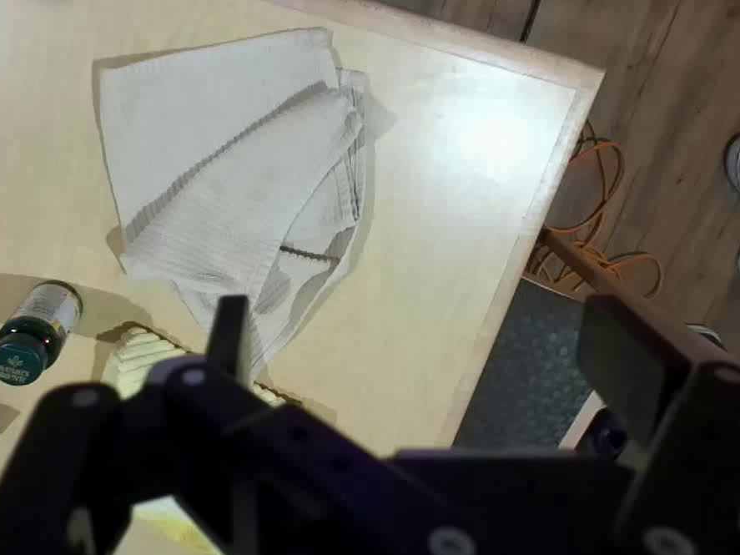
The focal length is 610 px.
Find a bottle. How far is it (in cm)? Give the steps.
Position in the image: (31, 337)
Edges: (11, 315), (60, 350)
Span in pixels = √((60 − 11)² + (350 − 315)²) = 60 px
Actual span ≈ 4.7 cm
Distance = focal length × actual span / span in pixels = 610 × 4.7 / 60 = 47.8 cm
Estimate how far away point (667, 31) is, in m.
1.381
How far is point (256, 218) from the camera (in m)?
0.540
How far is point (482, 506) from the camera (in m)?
0.086
